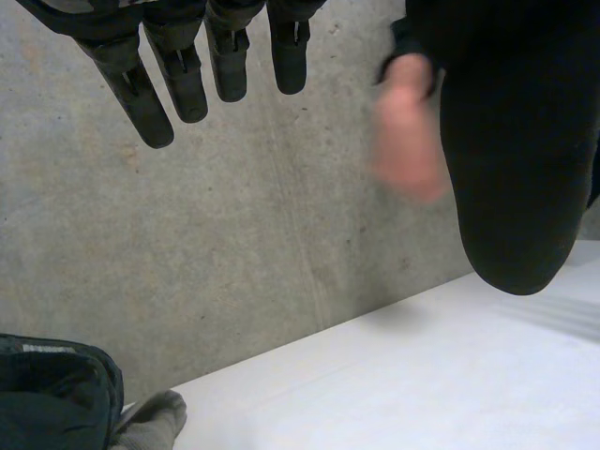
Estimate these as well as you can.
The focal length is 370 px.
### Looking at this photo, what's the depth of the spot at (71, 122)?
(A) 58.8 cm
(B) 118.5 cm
(A) 58.8 cm

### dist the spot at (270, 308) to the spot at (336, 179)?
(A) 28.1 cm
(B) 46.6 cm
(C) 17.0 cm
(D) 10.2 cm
(A) 28.1 cm

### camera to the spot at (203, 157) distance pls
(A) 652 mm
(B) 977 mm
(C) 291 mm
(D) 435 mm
(A) 652 mm

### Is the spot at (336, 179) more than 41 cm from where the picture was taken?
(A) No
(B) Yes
(B) Yes

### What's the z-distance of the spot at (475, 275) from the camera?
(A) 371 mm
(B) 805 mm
(B) 805 mm

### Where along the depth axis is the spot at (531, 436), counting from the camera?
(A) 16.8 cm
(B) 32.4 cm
(B) 32.4 cm

